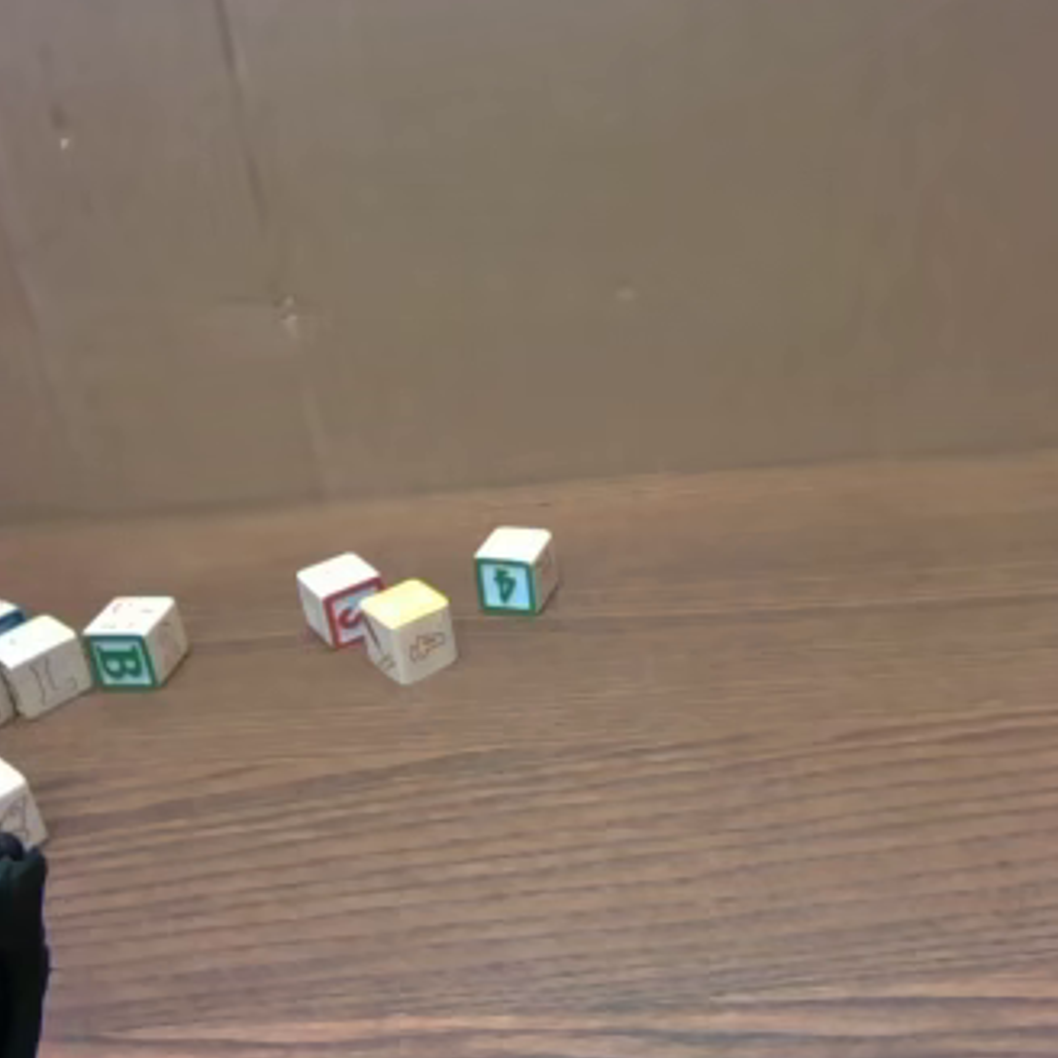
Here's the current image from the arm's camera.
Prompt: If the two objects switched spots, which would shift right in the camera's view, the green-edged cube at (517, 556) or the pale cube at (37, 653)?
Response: the pale cube

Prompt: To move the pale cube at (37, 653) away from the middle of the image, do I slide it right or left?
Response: left

